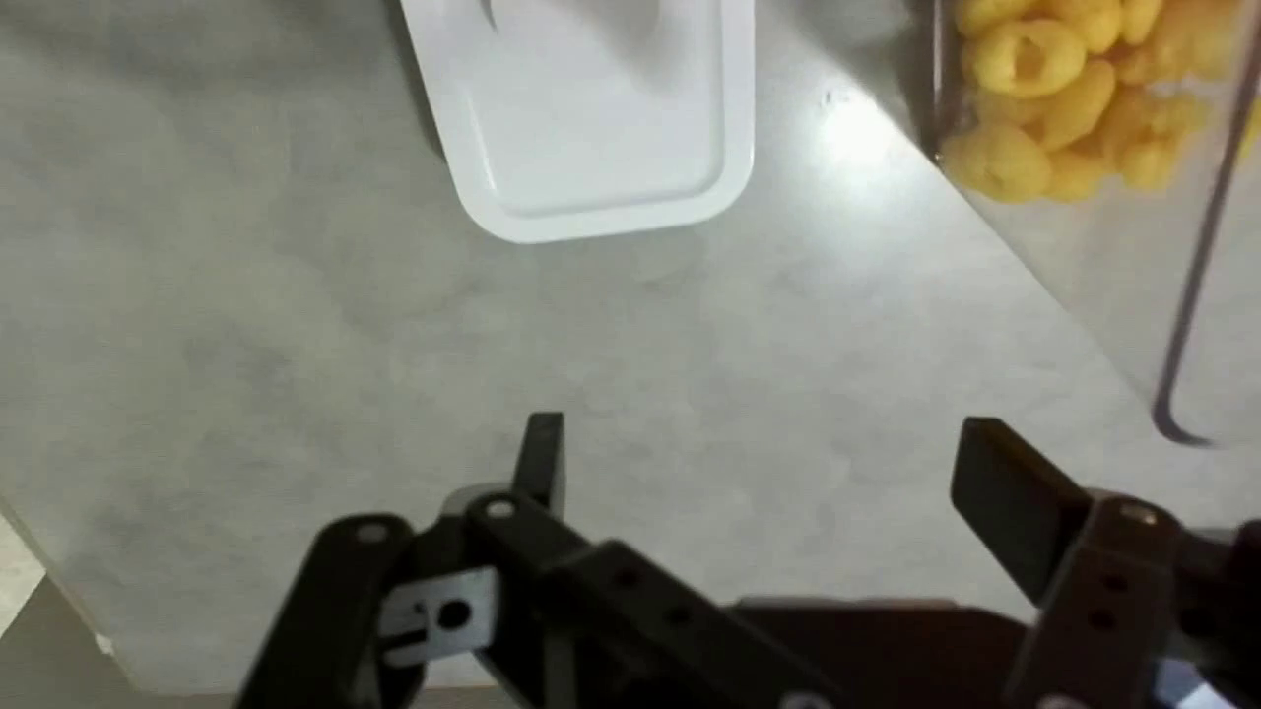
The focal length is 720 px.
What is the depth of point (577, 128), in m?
0.278
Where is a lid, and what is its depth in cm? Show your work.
Pixel: (612, 129)
Edge pixels: (433, 122), (755, 122)
Size in the image = 755 - 433 = 322 px
Actual size ≈ 12.2 cm
Distance from the camera = focal length * actual size / size in the image = 720 * 12.2 / 322 = 27.3 cm
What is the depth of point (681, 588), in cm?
9.0
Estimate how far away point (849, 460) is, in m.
0.398
